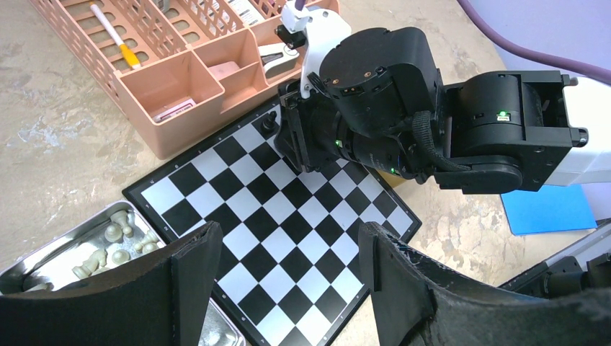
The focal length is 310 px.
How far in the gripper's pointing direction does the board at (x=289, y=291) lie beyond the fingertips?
~2.4 in
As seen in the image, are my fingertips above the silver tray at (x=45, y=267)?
yes
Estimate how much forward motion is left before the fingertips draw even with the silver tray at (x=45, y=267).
~2.0 in
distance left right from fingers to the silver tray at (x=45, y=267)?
9.6 in left
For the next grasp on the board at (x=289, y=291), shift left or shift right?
left
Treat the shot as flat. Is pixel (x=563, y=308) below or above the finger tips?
below
